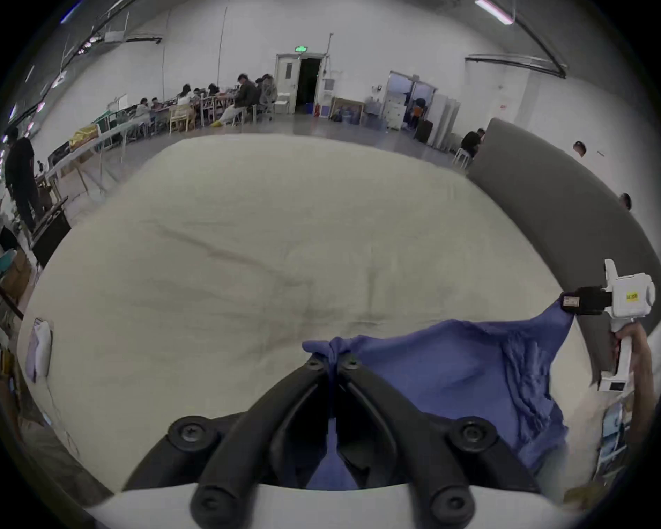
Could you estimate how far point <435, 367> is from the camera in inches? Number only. 6.8
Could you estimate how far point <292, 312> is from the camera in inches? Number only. 11.3
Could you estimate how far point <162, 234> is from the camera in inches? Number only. 13.5
